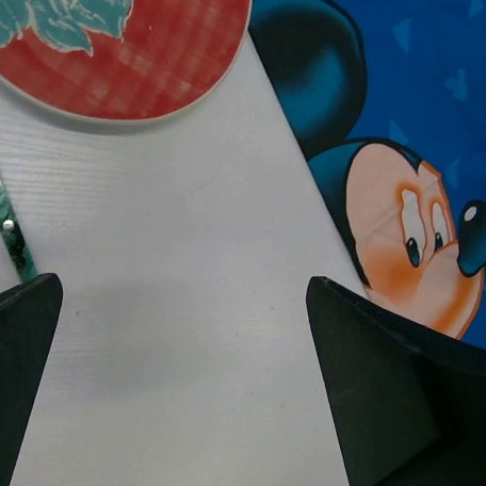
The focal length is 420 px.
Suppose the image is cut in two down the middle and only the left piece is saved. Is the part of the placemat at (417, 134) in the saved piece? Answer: No.
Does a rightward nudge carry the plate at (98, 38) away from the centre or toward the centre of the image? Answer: Toward the centre.
